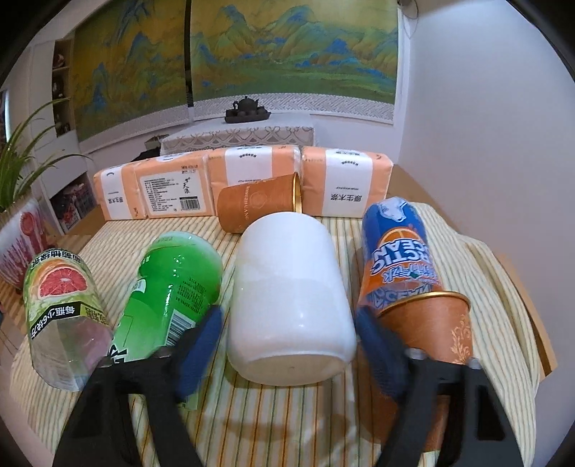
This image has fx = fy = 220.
To grab the green bottle at (176, 287) from the side while staying clear of the white cup at (292, 331), approach from its right or left side, camera's view?
left
If this shot were displayed mirrored, like a selfie preview, is the green bottle at (176, 287) on the right or left of the white cup at (292, 331)?
right
A horizontal line sweeps down the photo from the top edge. Which of the white cup at (292, 331) or the orange paper cup at (242, 205) does it touch first?
the orange paper cup
